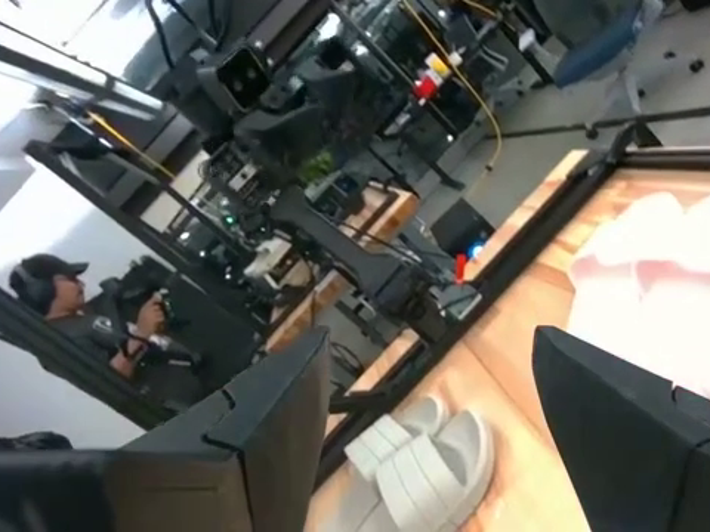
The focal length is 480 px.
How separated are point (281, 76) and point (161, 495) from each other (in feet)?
1.429

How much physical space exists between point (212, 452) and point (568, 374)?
0.063m

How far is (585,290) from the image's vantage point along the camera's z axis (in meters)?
0.503

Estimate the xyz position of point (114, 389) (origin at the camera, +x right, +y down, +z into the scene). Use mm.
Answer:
(-326, 168, 688)

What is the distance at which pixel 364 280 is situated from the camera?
0.697 metres

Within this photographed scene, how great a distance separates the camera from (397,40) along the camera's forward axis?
171.64 inches

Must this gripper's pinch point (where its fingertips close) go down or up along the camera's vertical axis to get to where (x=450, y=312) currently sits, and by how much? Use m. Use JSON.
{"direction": "down", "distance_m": 0.054}

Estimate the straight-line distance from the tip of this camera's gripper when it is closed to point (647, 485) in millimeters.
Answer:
50

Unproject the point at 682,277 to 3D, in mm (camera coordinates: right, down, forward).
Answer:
(290, 10, 401)

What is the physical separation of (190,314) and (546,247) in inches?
64.05

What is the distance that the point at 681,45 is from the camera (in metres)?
2.783

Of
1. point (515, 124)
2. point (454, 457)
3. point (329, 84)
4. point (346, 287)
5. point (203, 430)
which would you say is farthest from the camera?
point (515, 124)

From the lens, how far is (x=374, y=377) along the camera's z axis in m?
0.846

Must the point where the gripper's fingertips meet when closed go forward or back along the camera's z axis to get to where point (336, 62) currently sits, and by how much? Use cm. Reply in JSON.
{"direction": "forward", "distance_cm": 31.2}

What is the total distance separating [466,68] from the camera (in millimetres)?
4359

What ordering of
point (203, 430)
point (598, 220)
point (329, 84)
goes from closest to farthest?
1. point (203, 430)
2. point (329, 84)
3. point (598, 220)

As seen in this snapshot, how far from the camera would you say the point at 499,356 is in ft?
2.000

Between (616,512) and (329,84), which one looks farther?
(329,84)

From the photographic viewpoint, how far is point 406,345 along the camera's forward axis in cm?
84.6

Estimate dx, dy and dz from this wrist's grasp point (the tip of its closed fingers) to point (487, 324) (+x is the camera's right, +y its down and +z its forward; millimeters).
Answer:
(172, 67, 579)

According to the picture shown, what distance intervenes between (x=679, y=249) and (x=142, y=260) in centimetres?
224.2

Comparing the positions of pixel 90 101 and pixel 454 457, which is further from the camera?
pixel 90 101

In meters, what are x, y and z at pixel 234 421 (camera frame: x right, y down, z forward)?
(-0.016, 0.021, 0.065)

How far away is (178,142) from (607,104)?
3.853m

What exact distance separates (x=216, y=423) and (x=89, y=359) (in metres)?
0.715

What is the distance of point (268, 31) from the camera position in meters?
4.452

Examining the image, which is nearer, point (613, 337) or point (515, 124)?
point (613, 337)
